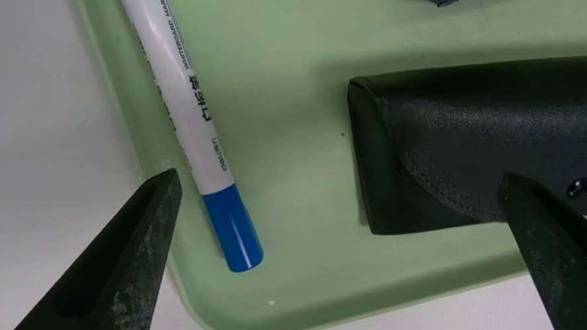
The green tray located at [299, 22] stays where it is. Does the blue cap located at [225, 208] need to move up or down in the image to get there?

up

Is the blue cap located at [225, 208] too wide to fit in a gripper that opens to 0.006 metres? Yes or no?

yes

